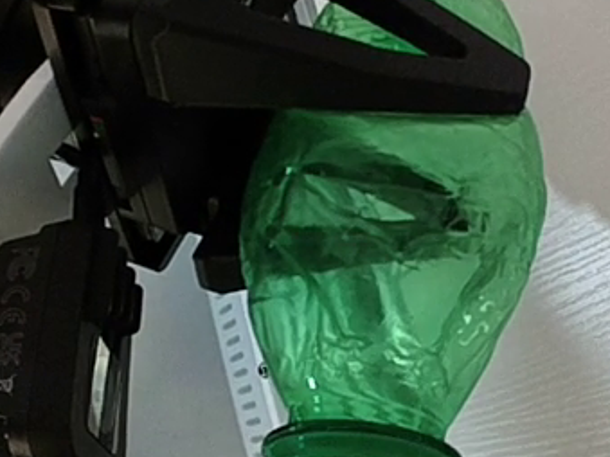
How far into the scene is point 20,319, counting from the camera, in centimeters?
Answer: 10 centimeters or so.
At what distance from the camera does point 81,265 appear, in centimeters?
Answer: Point 81,265 sits about 11 centimeters away.
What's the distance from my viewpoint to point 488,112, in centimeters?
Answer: About 12 centimeters.
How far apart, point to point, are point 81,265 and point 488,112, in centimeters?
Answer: Around 9 centimeters, point to point.
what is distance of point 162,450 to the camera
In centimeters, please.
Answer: Looks like 50 centimeters.
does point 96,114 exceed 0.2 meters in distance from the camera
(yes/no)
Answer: no
